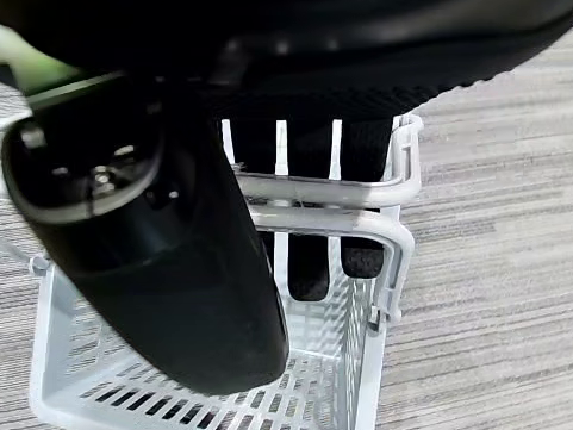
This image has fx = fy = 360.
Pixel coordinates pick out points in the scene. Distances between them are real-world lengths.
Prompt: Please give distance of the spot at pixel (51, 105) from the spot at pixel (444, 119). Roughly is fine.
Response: 884 mm

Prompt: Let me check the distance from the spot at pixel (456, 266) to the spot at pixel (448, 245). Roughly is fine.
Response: 42 mm

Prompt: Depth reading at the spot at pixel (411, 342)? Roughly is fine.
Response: 632 mm

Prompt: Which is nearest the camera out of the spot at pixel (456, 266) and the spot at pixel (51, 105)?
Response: the spot at pixel (51, 105)

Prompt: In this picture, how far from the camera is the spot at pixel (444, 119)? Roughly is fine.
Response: 821 mm

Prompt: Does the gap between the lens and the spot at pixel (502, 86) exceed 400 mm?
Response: yep

